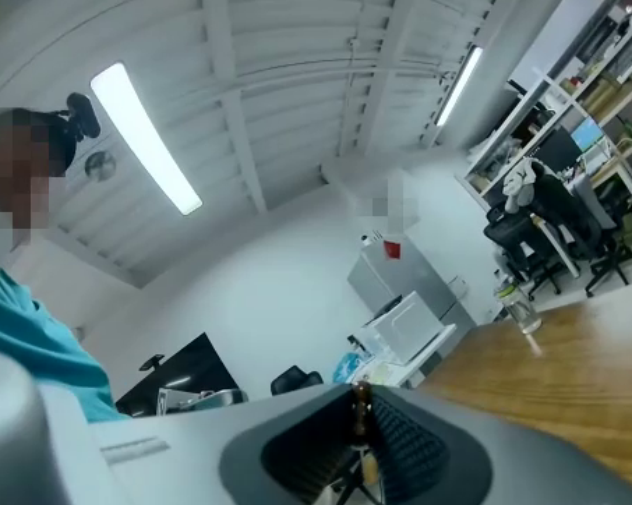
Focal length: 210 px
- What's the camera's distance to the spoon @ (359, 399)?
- Its depth is about 8.8 centimeters.
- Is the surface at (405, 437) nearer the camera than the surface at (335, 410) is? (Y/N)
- Y
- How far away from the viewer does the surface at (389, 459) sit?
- Somewhere near 6.6 centimeters.
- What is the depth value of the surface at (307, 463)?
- It's about 5.9 centimeters away.
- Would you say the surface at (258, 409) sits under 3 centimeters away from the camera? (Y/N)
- N
